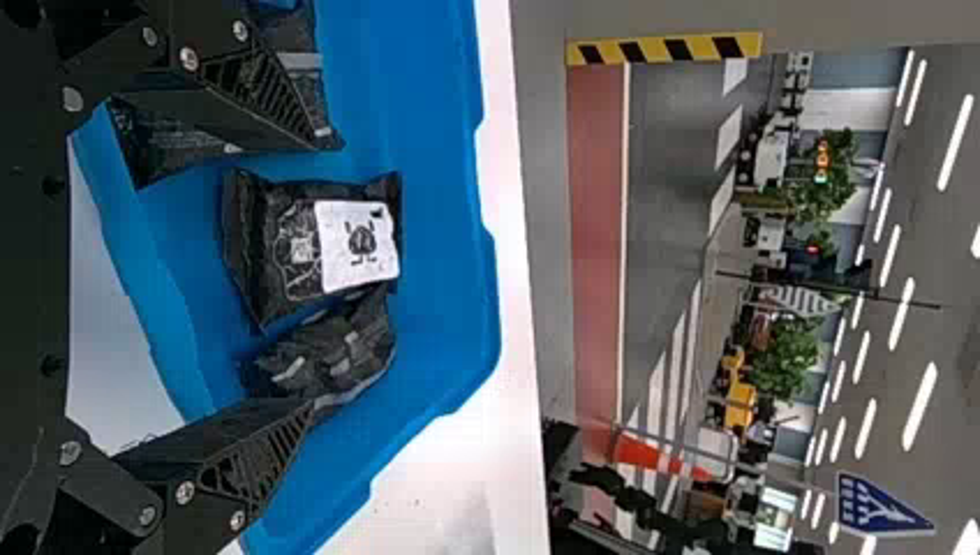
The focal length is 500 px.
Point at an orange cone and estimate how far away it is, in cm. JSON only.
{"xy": [634, 454], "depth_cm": 405.2}
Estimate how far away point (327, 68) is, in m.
0.329
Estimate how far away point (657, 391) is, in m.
5.337
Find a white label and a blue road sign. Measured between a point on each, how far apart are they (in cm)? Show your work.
White label: at (354, 225), depth ≈ 31.3 cm
Blue road sign: at (872, 514), depth ≈ 309.5 cm
Offset across the image ≈ 290.4 cm
Depth offset = 309.5 - 31.3 = 278.2 cm
Straight-line distance = sqrt(offset across the image^2 + depth offset^2) = sqrt(290.4^2 + 278.2^2) = 402.2 cm
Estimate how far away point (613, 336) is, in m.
3.727
